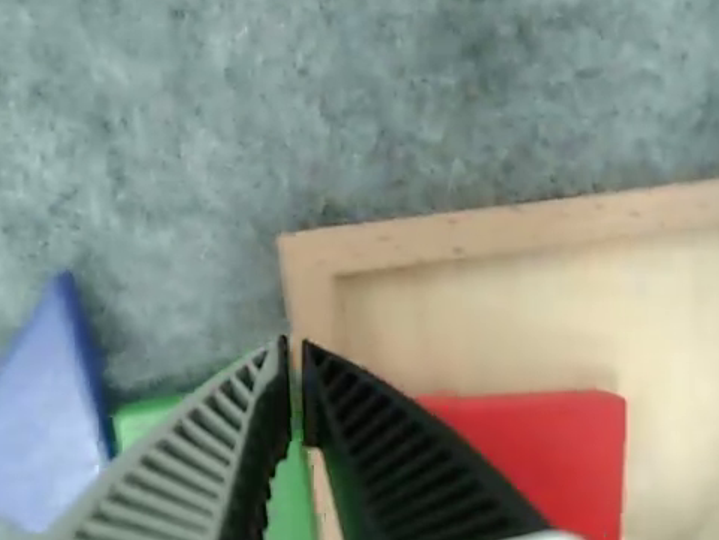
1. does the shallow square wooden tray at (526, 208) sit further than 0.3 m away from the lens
No.
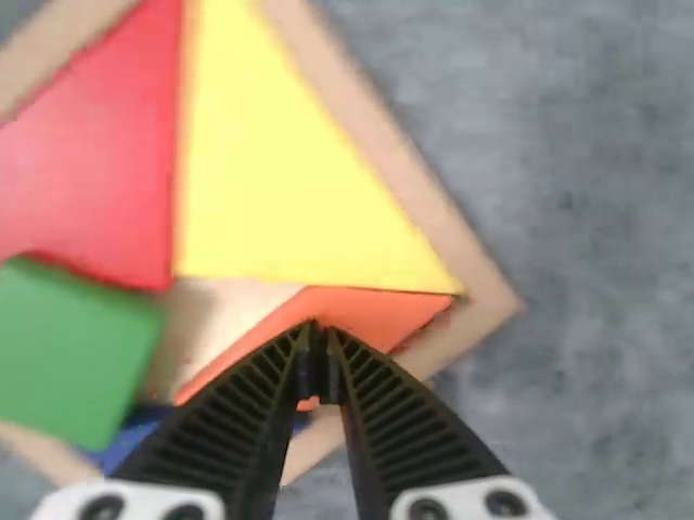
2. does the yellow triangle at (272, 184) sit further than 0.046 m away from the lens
Yes.
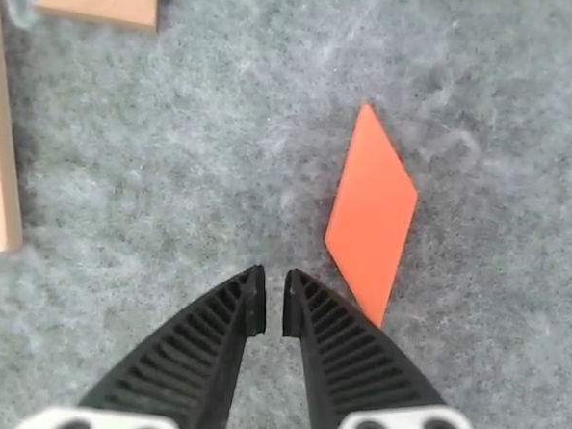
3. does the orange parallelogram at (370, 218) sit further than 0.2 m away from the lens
No.
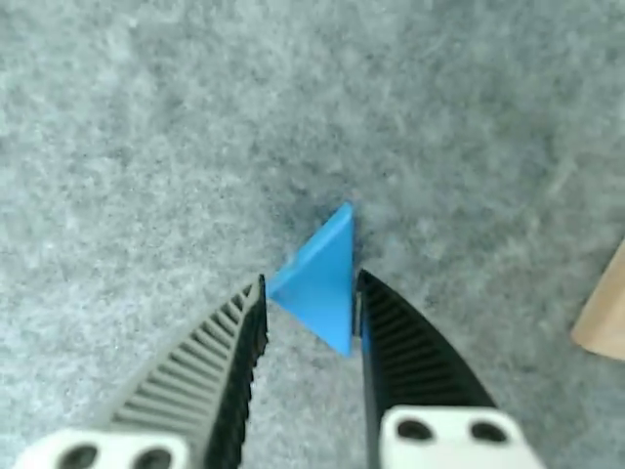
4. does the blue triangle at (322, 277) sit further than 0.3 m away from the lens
No.
